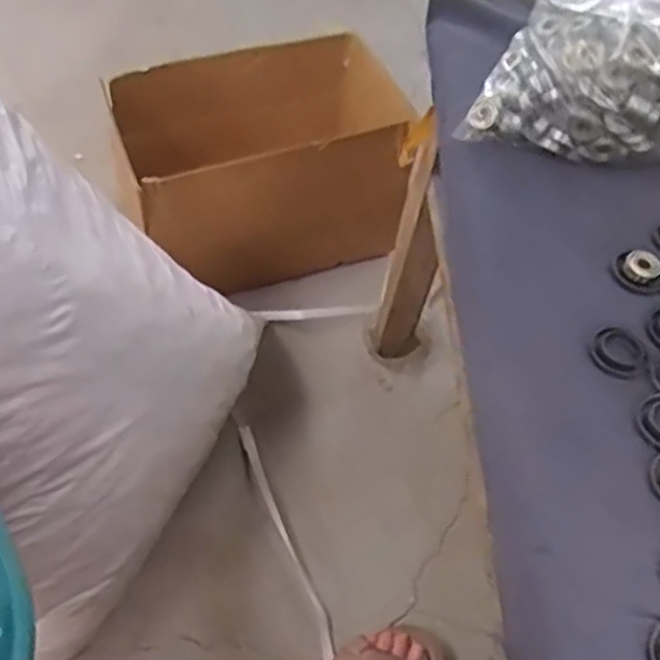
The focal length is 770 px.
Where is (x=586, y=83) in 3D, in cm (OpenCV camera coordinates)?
(17.1, -16.8, 53.7)

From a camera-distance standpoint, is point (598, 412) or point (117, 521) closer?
point (598, 412)

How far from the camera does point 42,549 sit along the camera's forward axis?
2.129ft

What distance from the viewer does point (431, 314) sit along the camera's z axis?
3.371 feet

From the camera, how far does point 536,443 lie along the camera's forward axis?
446 mm

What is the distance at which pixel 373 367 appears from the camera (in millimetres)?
1032

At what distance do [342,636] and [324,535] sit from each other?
0.392ft

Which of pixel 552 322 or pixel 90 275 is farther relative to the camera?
pixel 90 275

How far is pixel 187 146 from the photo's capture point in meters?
1.127

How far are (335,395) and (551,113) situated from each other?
0.539m

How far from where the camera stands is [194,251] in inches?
40.03

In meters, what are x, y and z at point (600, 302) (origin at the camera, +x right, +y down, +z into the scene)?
(0.166, -0.018, 0.501)

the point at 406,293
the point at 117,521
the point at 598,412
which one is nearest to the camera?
the point at 598,412

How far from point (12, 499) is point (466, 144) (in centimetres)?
45.9

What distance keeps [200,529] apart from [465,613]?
0.301 meters

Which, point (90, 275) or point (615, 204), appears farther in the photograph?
point (90, 275)

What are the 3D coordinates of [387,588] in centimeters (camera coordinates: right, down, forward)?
(6.0, 28.9, 88.7)

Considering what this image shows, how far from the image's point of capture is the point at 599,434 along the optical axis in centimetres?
45.2

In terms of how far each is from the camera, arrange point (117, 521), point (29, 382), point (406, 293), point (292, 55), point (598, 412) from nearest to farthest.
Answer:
point (598, 412), point (29, 382), point (117, 521), point (406, 293), point (292, 55)

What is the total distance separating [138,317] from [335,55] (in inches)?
24.03

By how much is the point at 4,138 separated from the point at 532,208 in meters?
0.416

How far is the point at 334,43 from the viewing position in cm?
110.8

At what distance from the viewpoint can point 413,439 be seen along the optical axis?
991mm
